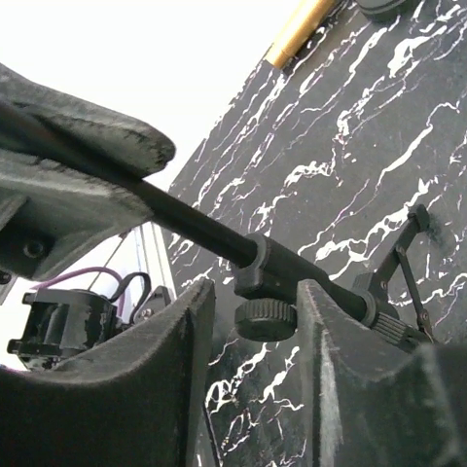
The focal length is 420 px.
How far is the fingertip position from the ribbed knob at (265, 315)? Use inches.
0.5 inches
